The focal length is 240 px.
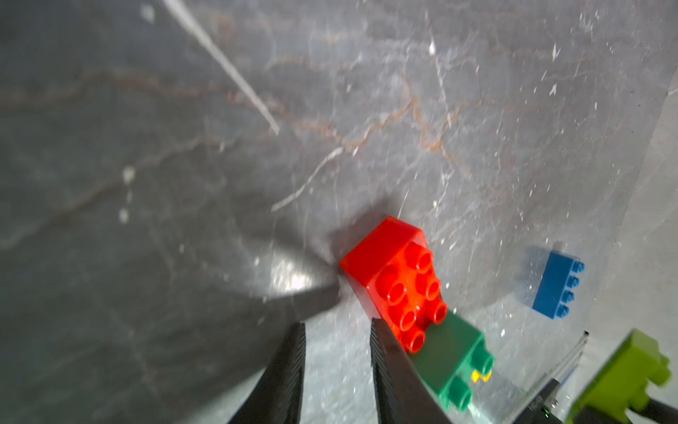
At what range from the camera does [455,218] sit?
14.0 cm

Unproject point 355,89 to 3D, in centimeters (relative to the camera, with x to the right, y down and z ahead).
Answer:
(0.7, -3.9, 8.6)

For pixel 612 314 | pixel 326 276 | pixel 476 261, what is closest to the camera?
pixel 326 276

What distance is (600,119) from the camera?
0.819ft

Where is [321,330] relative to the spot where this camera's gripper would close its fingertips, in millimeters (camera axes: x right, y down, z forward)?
(-7, 1, 7)

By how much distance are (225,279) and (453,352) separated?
9.6 centimetres

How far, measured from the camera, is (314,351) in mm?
103

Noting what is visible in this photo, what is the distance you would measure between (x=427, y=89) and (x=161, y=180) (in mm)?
105

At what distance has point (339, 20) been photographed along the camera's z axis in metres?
0.077

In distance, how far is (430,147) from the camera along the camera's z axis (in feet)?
0.376

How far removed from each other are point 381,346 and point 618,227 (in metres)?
0.635

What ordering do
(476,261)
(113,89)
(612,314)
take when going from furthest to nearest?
(612,314) → (476,261) → (113,89)

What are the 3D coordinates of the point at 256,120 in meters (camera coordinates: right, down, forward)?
(-0.024, -0.023, 0.071)

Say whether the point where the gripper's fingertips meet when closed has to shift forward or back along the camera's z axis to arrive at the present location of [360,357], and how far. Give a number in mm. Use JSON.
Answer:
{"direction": "forward", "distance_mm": 26}

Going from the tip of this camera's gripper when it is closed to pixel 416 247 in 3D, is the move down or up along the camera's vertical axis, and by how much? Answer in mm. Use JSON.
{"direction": "up", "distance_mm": 35}

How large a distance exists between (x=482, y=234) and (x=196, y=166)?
172mm

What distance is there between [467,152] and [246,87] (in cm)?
11.8

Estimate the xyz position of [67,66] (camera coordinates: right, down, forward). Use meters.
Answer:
(-0.056, -0.027, 0.049)

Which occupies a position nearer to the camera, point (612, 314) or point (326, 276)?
point (326, 276)

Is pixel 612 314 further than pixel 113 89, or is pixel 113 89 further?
pixel 612 314

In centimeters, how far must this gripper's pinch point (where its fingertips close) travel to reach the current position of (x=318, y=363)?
2.1

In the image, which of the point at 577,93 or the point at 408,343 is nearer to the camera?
the point at 408,343

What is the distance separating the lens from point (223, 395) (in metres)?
0.085

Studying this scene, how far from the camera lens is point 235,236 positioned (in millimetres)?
75

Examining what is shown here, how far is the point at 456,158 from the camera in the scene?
128mm

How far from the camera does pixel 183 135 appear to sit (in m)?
0.062
